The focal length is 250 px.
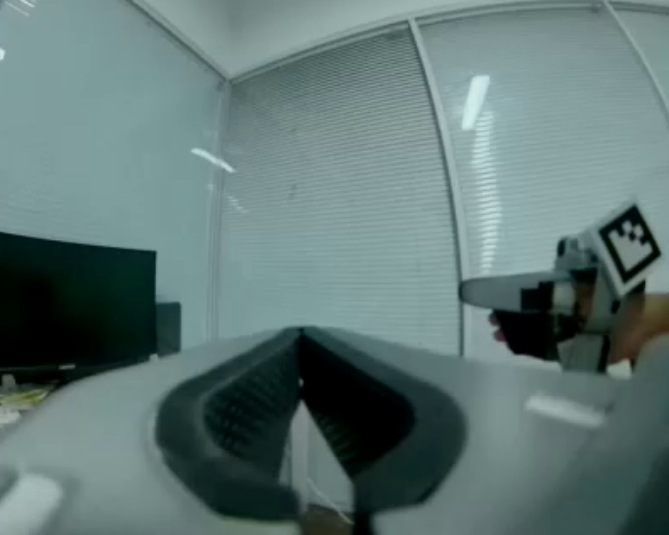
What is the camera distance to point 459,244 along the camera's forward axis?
2.983 feet

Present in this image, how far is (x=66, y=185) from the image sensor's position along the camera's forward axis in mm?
529

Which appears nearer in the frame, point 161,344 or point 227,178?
point 161,344

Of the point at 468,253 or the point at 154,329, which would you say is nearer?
the point at 154,329

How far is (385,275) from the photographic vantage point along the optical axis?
1004mm

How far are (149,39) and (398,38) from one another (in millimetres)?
1202

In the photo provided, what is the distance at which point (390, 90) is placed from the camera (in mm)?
936

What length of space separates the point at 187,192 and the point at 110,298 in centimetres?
64.4

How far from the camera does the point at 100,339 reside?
0.596 metres

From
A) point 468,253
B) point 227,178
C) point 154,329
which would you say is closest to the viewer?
point 154,329

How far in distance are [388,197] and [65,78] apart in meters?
1.303

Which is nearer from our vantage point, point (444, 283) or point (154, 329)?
point (154, 329)

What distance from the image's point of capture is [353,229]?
1.030 metres

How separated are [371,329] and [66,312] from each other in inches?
40.15

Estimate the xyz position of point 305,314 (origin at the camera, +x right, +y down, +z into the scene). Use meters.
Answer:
(-0.118, 0.199, 1.100)

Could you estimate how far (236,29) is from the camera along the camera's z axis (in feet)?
3.662

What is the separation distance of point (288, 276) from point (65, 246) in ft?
2.746

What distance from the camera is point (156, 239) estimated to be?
919 millimetres

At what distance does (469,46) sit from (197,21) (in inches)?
57.25

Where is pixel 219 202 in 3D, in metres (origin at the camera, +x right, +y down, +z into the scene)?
(-0.599, -0.328, 1.210)

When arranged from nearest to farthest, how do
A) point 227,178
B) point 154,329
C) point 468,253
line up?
1. point 154,329
2. point 468,253
3. point 227,178

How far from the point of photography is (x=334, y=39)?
942mm

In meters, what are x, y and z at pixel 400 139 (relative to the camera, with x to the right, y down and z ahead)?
(0.283, -0.501, 0.948)
